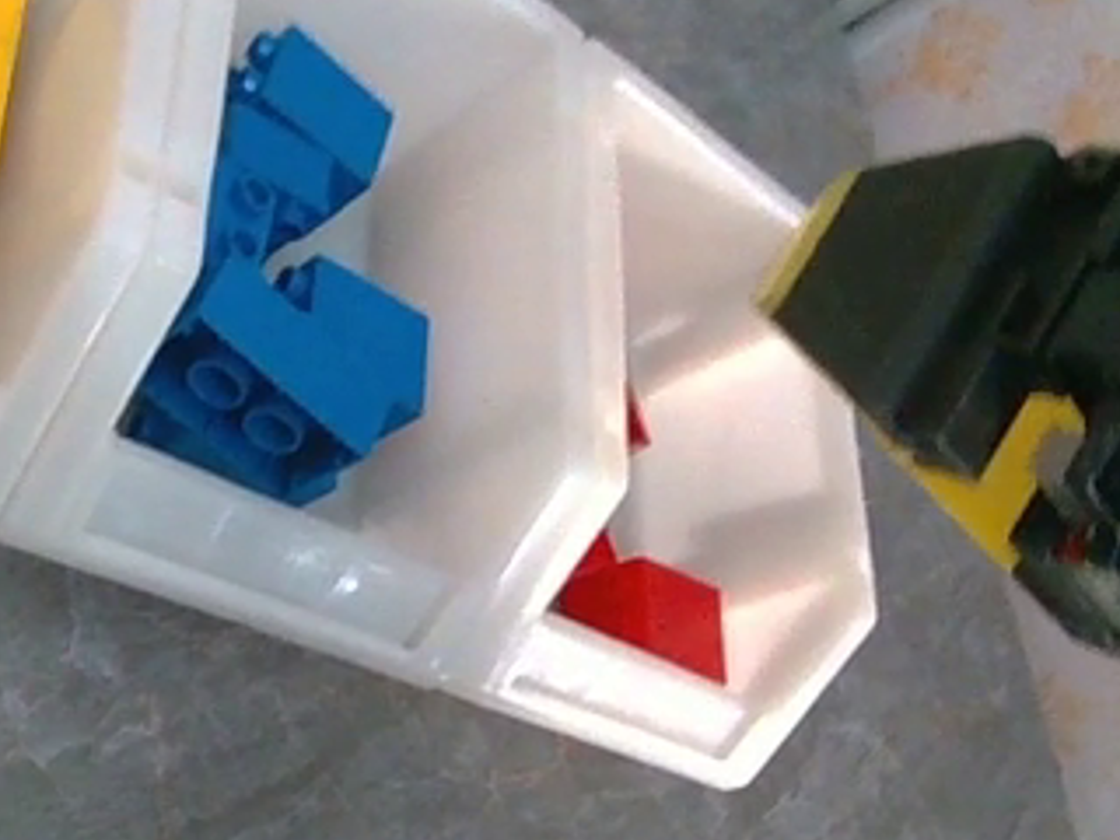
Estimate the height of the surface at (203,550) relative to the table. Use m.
0.039

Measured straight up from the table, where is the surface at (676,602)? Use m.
0.034

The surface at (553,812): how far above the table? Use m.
0.000

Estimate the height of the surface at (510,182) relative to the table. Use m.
0.060

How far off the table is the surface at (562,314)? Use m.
0.077

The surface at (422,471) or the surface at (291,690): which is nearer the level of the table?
surface at (291,690)

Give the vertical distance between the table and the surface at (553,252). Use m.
0.075

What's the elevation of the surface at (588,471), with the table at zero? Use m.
0.080

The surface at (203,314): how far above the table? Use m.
0.066

